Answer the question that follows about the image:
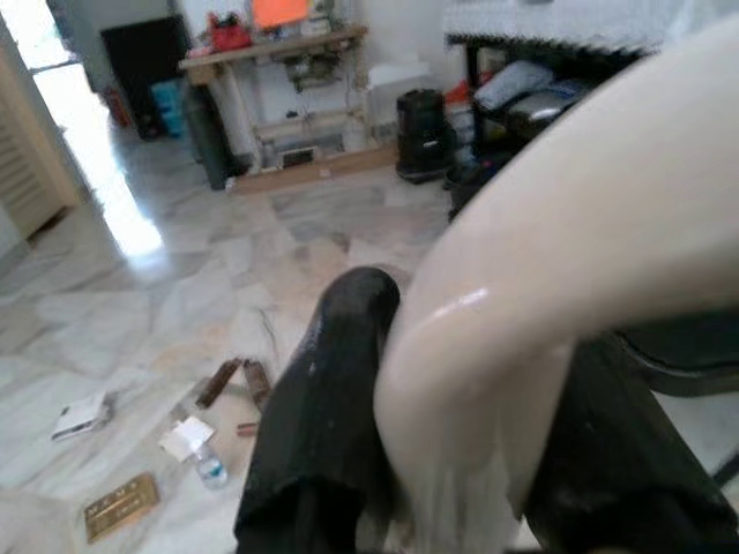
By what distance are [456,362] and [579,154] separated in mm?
33

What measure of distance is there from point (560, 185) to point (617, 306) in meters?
0.017

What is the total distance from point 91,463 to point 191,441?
24.1 cm

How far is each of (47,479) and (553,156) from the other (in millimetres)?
1355

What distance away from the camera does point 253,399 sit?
1.187 m

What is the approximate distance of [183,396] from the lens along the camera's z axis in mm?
1238

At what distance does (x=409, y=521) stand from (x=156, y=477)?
1150 mm

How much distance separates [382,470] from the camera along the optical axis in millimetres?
64

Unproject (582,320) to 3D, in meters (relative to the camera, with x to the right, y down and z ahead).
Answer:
(0.028, 0.006, 0.062)

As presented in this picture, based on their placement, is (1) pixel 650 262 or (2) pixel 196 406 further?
(2) pixel 196 406

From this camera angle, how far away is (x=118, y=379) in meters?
1.346

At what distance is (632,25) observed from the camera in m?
1.065

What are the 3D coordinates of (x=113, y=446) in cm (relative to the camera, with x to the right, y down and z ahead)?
(-61.9, 41.7, 112.5)

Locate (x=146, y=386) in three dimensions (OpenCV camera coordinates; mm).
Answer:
(-625, 314, 1300)

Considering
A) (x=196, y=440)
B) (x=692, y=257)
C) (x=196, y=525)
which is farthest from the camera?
(x=196, y=440)

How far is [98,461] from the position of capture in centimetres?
109.4

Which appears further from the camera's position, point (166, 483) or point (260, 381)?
point (260, 381)

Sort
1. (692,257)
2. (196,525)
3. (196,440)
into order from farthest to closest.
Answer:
(196,440), (196,525), (692,257)

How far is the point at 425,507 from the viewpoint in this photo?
67 mm

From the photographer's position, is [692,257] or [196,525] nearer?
[692,257]

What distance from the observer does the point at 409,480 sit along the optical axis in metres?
0.066

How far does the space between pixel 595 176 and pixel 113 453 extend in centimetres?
130.4

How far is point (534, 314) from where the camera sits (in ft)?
0.208
